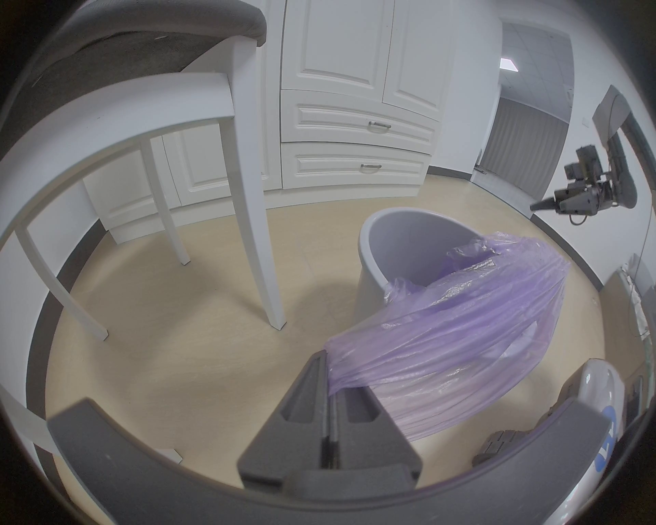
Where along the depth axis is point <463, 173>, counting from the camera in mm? About 1738 mm.
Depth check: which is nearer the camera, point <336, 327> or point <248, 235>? It looks like point <248, 235> is nearer.
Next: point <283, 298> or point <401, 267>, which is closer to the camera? Point <401, 267>, I think.
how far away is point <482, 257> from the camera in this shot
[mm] It's 175 mm away.
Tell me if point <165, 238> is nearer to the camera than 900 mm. Yes
